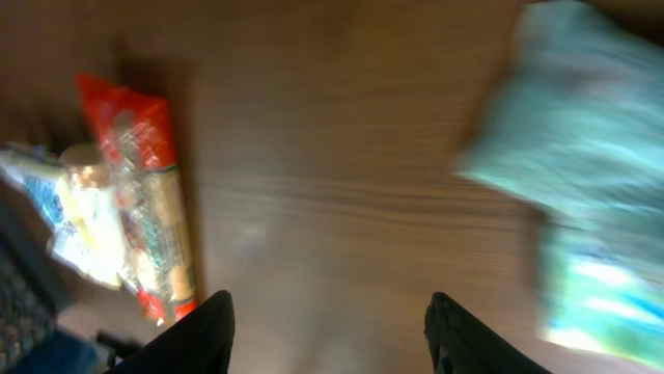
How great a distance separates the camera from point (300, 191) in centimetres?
26.4

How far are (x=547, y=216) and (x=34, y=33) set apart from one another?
1.610 feet

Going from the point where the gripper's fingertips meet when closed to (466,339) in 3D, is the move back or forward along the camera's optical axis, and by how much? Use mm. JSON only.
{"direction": "back", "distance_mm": 26}

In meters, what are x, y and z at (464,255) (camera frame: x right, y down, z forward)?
(0.089, 0.045, 0.220)

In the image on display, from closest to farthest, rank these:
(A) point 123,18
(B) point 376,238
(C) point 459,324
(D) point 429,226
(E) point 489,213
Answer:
(C) point 459,324 < (E) point 489,213 < (D) point 429,226 < (B) point 376,238 < (A) point 123,18

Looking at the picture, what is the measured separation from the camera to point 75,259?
1.531 feet

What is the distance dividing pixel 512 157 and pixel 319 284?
0.19 meters

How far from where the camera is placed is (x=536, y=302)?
21.0cm

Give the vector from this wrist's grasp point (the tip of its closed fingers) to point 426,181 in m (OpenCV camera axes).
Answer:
(0.061, -0.038, 0.116)

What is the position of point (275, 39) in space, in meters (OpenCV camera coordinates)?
(-0.035, -0.095, 0.219)

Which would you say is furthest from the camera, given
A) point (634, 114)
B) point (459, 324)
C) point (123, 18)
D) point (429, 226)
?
point (123, 18)

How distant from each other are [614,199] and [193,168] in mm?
310

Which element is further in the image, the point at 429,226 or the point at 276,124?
the point at 276,124

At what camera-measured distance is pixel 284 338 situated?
36.5 cm

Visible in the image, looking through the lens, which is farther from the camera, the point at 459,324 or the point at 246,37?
the point at 246,37

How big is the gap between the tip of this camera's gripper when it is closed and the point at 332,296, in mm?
215

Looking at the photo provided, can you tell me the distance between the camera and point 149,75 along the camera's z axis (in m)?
0.29

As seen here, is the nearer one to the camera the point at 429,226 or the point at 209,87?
the point at 429,226

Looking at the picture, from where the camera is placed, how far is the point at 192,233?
0.36 m

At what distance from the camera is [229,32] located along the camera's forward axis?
0.766ft

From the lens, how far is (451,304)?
8.2cm

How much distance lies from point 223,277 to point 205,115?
0.19m

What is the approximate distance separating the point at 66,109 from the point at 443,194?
1.381 feet

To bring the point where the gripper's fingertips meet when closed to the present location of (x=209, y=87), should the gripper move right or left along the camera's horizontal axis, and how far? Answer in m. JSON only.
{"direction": "left", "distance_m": 0.094}

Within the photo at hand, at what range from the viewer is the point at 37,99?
40.5 cm

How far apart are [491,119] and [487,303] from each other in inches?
4.98

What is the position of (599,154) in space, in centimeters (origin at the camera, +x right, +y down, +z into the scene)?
(12.8, -1.5, 15.8)
